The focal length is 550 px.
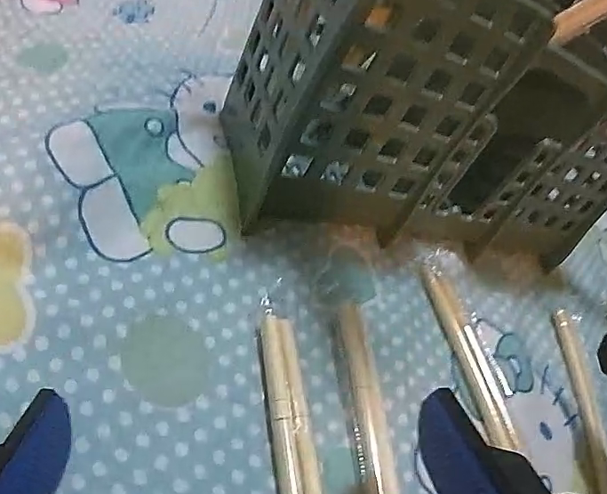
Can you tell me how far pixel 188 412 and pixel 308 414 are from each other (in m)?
0.034

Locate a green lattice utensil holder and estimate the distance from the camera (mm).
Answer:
(420, 85), 159 mm

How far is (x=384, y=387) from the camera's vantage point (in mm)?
166

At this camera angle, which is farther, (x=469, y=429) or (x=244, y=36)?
(x=244, y=36)

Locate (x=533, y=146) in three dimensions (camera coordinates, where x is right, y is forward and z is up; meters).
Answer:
(0.090, 0.198, 0.039)

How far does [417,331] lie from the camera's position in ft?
0.615

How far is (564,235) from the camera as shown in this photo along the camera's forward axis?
0.826 ft

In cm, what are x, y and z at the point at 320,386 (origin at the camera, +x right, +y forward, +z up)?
(0.5, 15.5, -4.0)

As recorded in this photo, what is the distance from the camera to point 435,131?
176 mm

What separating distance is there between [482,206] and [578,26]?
0.085 metres

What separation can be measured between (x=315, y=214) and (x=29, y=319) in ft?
0.347

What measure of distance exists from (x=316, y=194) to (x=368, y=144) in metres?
0.026

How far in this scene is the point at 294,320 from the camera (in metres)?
0.167

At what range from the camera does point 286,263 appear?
0.181 meters

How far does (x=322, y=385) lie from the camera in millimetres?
155

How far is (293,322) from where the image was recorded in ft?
0.543

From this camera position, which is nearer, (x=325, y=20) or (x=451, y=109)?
(x=325, y=20)

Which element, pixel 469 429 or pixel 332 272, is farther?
pixel 332 272
